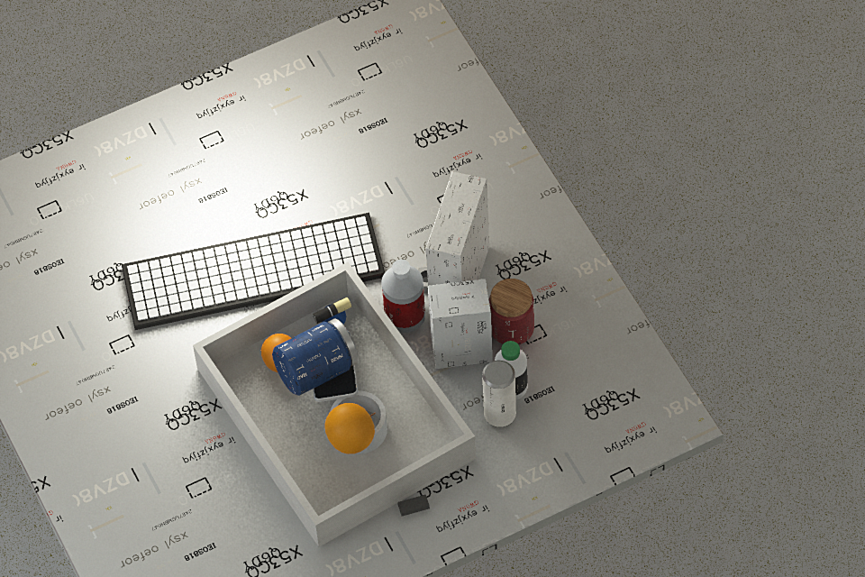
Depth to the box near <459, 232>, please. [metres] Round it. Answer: Measured from the camera, the box near <459, 232> is 5.0 metres away.
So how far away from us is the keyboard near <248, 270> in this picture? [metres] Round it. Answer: The range from the camera to the keyboard near <248, 270> is 5.2 metres.
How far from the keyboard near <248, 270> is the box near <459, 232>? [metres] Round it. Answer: Measured in 3D, the distance from the box near <459, 232> to the keyboard near <248, 270> is 0.4 metres.
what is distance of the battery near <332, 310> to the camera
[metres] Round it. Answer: Measured from the camera, the battery near <332, 310> is 5.1 metres away.
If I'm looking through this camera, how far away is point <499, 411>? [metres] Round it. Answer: The camera sees point <499, 411> at a depth of 5.0 metres.
